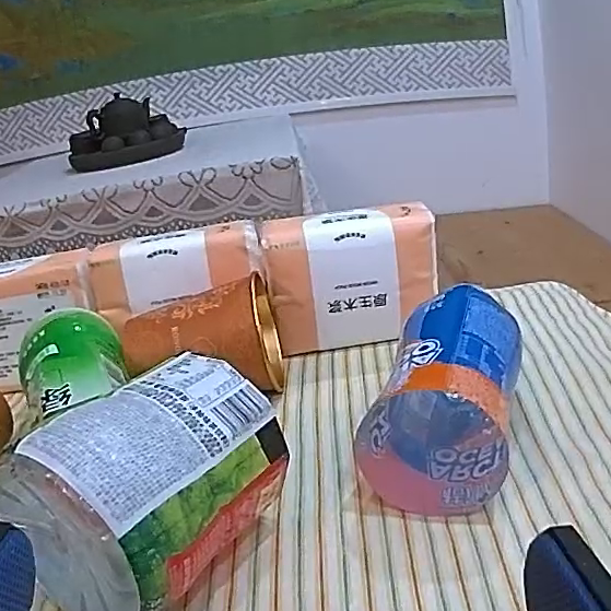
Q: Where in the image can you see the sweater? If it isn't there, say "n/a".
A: n/a
Q: Where in the image can you see a blue-orange bottle? If it isn't there, say "n/a".
A: (444, 407)
